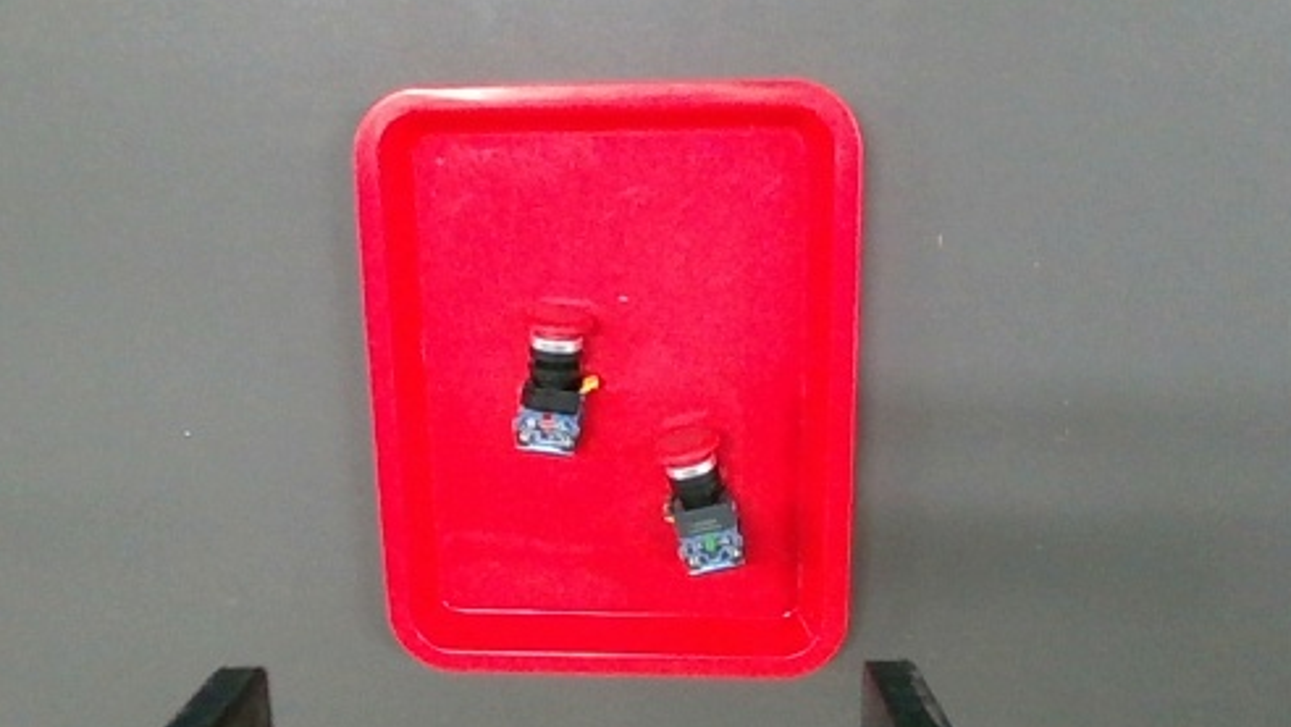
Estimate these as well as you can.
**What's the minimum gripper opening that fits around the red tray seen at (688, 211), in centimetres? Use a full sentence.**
The breadth of the red tray seen at (688, 211) is about 26.8 centimetres.

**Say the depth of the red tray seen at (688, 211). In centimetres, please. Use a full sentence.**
The depth of the red tray seen at (688, 211) is 55.7 centimetres.

